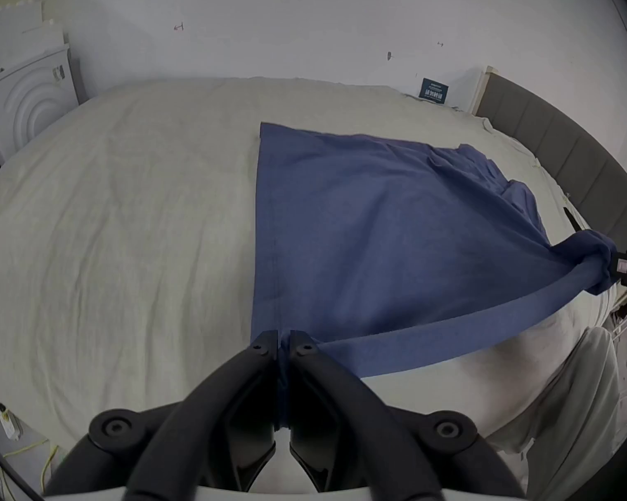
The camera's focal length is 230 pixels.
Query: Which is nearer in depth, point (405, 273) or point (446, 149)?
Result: The nearer one is point (405, 273).
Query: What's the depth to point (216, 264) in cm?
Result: Looks like 21.6 centimeters.
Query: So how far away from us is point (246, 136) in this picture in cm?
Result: It's roughly 37.9 centimeters from the lens.
